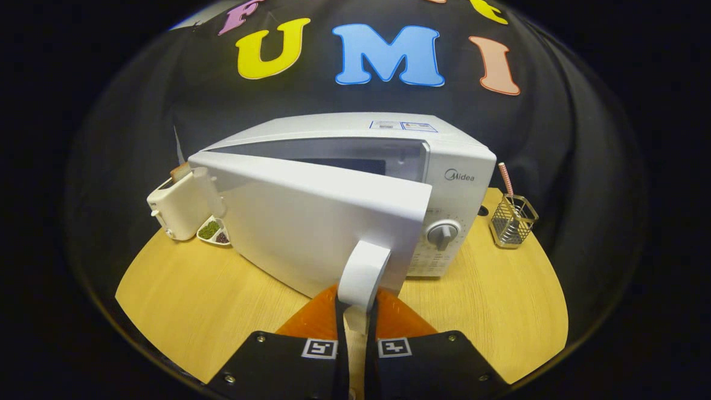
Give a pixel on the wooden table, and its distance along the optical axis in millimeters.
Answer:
(207, 299), 247 millimeters

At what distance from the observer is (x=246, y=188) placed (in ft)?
0.508

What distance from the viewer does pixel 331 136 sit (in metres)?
0.196

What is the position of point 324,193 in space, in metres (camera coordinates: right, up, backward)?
(-0.018, 0.004, -0.111)

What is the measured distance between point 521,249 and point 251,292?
57.6cm

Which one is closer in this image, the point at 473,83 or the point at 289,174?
the point at 289,174

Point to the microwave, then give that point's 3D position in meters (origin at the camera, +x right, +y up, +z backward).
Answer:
[449,160], at (0.086, 0.043, -0.166)

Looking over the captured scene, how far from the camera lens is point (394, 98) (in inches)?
21.01

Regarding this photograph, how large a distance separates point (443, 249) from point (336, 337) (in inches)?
7.42

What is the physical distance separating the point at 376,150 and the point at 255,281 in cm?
32.2

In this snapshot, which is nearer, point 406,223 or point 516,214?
point 406,223

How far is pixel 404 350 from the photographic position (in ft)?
0.184

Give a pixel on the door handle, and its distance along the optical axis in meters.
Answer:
[363,275], 0.103 meters

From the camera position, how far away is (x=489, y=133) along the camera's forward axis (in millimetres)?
518

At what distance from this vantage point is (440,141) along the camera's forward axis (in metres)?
0.180

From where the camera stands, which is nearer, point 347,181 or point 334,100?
point 347,181

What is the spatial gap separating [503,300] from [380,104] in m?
0.658

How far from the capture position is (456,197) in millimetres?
188

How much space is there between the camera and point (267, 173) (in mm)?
133

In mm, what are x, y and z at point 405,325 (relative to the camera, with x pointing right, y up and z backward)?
(25, -73, -79)
